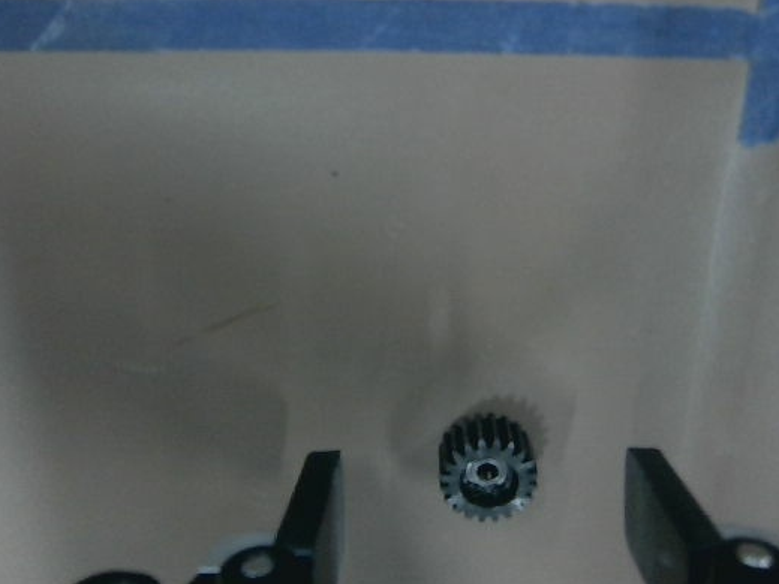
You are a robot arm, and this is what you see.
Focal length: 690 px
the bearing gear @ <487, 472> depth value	6 inches
